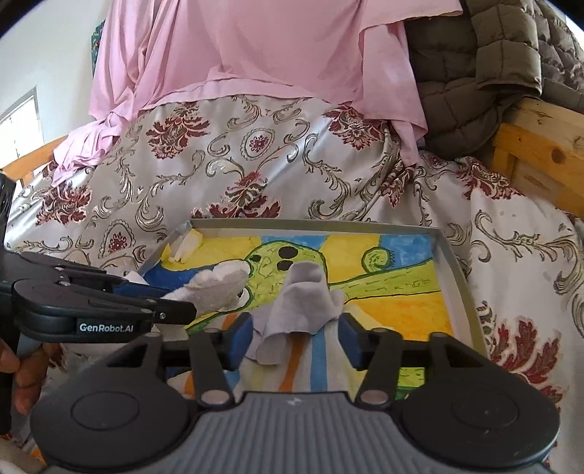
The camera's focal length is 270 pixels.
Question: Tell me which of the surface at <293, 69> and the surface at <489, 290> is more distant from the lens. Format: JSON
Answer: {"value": "surface at <293, 69>"}

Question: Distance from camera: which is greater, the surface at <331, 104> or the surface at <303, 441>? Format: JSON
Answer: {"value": "surface at <331, 104>"}

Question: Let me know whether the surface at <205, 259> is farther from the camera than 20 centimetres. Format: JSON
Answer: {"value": true}

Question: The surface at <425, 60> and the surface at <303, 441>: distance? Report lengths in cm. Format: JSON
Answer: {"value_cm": 65.1}

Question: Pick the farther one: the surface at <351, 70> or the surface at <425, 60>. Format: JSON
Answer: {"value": "surface at <351, 70>"}

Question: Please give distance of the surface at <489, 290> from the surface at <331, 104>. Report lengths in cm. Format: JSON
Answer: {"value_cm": 46.4}

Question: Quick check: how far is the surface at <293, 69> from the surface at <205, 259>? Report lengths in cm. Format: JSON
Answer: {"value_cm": 64.9}

